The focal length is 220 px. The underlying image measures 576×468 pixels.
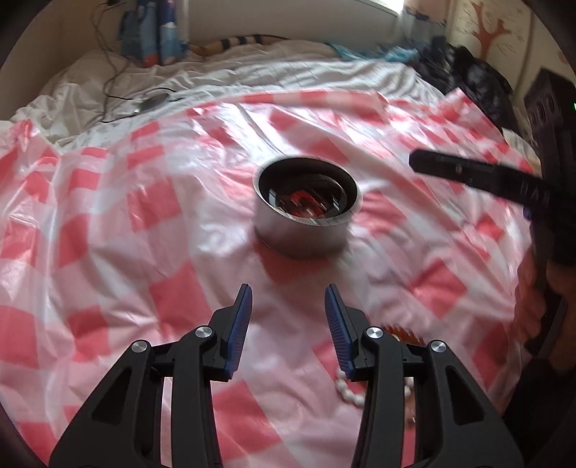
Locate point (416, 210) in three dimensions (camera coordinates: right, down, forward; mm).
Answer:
(160, -30, 238)

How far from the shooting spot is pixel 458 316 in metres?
0.156

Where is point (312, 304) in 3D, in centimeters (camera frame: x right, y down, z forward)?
(2.1, 5.6, 17.2)

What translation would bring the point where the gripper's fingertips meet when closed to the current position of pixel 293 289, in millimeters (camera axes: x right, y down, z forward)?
(7, 10, 47)

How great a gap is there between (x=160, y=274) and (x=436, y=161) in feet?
0.783

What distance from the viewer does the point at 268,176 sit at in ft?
0.693

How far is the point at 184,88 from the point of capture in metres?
0.477

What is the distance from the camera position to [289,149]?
0.996ft

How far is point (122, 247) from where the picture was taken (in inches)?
6.75

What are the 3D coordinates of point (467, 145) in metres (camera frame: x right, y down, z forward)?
(0.480, -0.236, 0.405)

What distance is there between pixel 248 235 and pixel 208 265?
4.8cm

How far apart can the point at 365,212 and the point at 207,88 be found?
0.501 metres

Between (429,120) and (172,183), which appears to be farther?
(429,120)

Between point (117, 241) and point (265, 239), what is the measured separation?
0.149 m

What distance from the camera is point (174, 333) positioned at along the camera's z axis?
15.2cm

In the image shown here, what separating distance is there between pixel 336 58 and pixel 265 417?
3.568 ft

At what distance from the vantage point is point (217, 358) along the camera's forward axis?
2.62 inches

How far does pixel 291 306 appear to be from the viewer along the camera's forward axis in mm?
170

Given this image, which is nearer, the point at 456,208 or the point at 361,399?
the point at 361,399

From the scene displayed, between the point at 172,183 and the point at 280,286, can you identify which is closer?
the point at 280,286

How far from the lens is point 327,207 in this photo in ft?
0.683

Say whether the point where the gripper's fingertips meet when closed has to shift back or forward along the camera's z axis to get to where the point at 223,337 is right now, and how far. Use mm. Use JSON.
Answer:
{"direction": "back", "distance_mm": 54}

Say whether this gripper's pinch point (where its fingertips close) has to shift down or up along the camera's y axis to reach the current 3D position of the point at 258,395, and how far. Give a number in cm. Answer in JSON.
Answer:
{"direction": "down", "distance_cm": 7.7}

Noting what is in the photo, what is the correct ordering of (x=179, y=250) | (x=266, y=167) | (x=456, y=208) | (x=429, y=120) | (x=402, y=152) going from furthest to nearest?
(x=429, y=120) > (x=402, y=152) > (x=456, y=208) > (x=266, y=167) > (x=179, y=250)

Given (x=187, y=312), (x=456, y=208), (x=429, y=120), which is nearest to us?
(x=187, y=312)

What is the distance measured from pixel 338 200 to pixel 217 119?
0.260 meters

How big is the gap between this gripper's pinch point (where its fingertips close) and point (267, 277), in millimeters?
54
